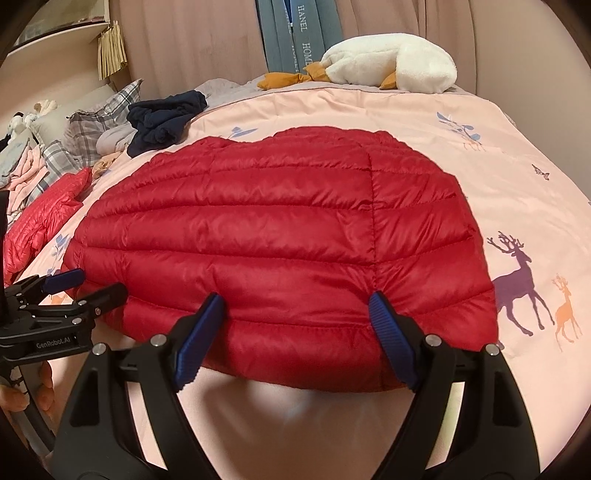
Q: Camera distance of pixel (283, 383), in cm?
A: 10.3cm from the camera.
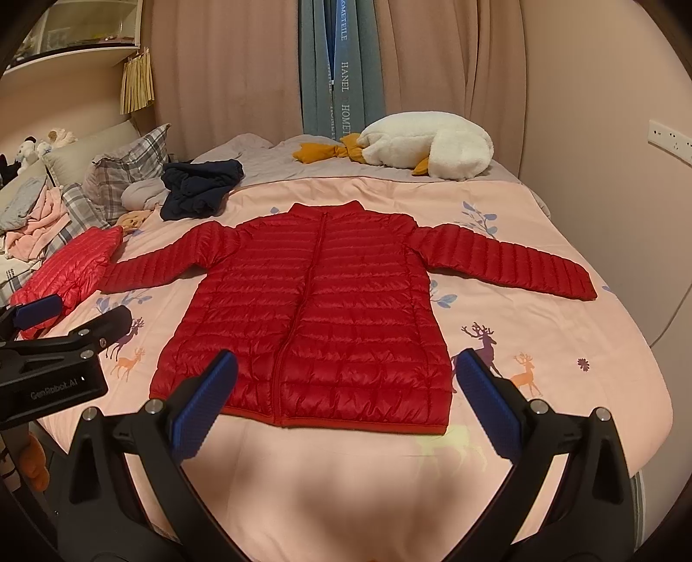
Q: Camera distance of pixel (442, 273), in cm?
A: 48.1cm from the camera.
